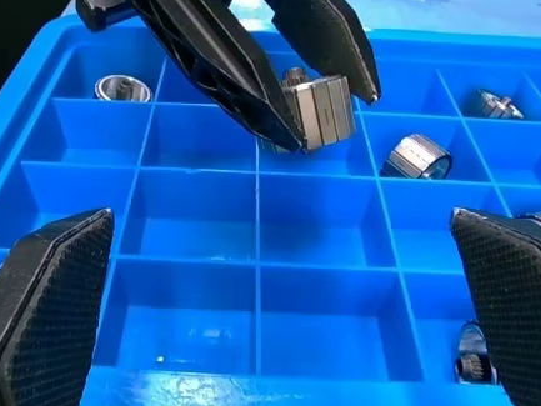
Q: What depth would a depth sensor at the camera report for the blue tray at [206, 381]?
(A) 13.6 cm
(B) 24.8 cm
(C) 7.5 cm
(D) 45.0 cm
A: A
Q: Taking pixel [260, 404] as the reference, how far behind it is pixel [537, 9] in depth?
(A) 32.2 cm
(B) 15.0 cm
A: A
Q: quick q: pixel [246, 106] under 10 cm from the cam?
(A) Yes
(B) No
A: B
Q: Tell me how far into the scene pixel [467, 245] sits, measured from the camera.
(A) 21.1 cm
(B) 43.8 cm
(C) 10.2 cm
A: C
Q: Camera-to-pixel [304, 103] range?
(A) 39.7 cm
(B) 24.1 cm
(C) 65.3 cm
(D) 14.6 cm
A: D
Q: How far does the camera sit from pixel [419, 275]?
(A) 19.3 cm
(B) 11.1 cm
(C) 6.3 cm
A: A
